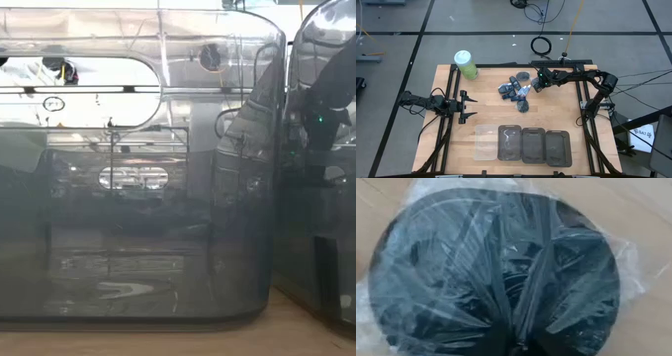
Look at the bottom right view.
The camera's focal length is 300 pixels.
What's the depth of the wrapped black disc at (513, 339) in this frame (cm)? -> 9.8 cm
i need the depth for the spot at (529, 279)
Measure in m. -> 0.099 m
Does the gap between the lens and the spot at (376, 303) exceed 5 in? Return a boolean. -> false
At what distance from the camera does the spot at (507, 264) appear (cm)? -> 10.0 cm
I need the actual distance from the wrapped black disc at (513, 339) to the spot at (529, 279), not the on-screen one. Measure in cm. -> 2.1 cm
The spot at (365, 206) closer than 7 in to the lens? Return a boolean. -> true
